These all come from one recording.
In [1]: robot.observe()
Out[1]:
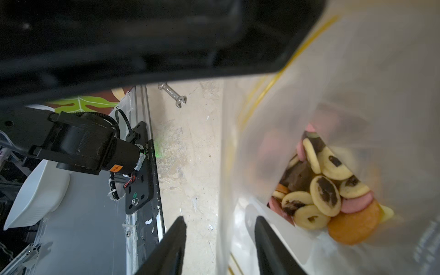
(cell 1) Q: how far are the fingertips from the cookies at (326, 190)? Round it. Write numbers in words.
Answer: Four inches.
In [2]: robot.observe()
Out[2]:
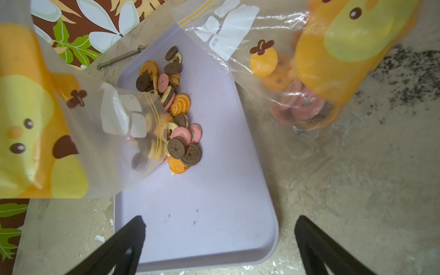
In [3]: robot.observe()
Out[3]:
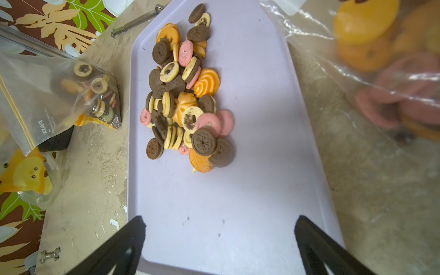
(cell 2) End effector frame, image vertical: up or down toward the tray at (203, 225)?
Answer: Down.
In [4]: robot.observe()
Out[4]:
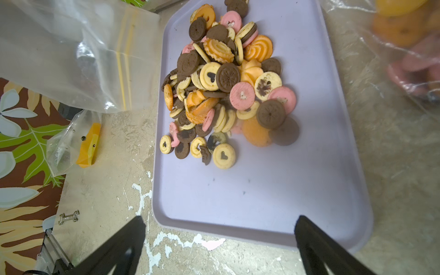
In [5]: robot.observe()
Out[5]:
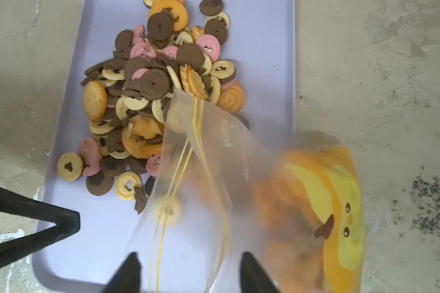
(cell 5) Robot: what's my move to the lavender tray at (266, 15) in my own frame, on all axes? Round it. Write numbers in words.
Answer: Right: four inches / up: four inches / forward: ten inches.
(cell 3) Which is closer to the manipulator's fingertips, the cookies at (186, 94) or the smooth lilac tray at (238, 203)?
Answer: The smooth lilac tray.
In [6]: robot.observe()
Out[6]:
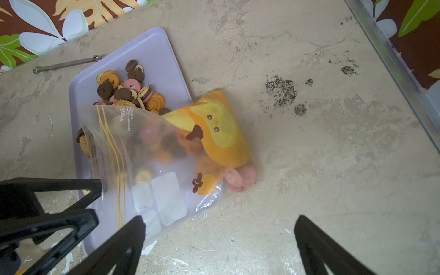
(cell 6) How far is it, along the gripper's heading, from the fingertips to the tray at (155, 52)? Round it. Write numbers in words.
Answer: Thirteen inches.
